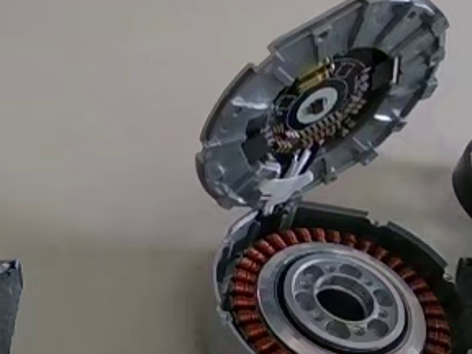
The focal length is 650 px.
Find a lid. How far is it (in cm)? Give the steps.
Position in the image: (310, 112)
Edges: (197, 164), (443, 37)
Apparent span = sqrt((443 - 197)^2 + (164 - 37)^2) = 277 px
Actual span: about 8.2 cm
Distance from the camera = focal length * actual span / apparent span = 650 * 8.2 / 277 = 19.2 cm
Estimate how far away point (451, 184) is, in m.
0.32
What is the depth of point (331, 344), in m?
0.20
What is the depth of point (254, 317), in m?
0.21
